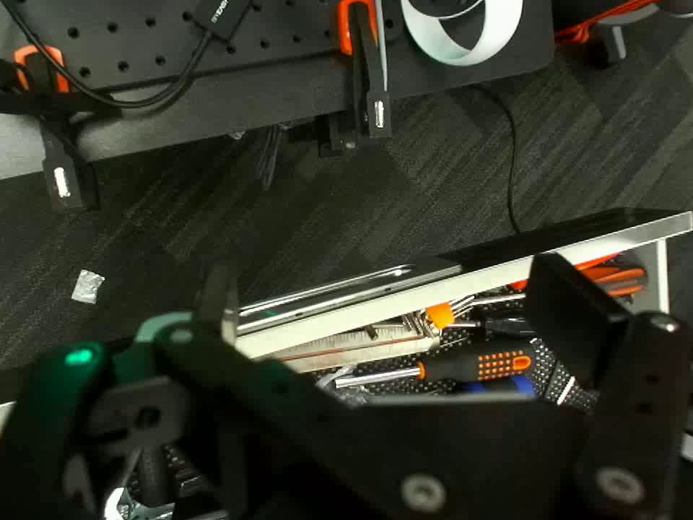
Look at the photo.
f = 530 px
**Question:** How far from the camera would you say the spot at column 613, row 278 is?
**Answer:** around 53.3cm

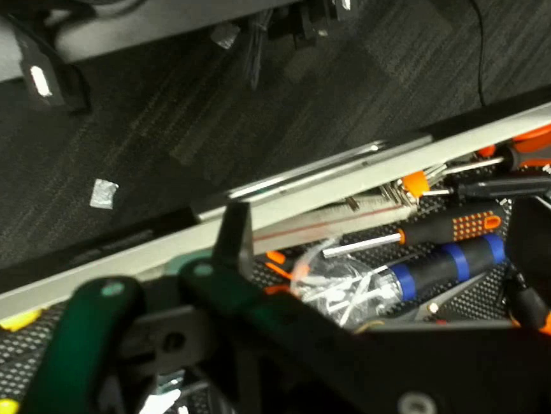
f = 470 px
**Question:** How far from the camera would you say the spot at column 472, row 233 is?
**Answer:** around 51.1cm

